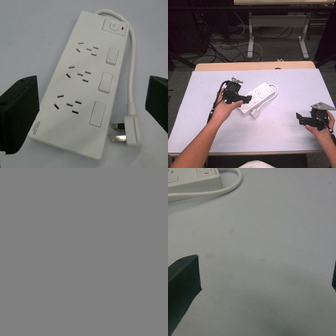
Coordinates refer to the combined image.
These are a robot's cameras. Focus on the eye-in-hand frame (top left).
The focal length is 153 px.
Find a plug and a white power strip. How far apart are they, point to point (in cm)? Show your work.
Plug: pixel (128, 131), depth ≈ 16.7 cm
White power strip: pixel (82, 84), depth ≈ 19.5 cm
Difference across the image ≈ 7.3 cm
Depth difference = 19.5 - 16.7 = 2.8 cm
Straight-line distance = sqrt(difference across the image^2 + depth difference^2) = sqrt(7.3^2 + 2.8^2) = 7.8 cm
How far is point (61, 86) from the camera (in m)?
0.193
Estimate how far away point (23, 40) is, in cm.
25.0
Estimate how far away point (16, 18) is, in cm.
26.8
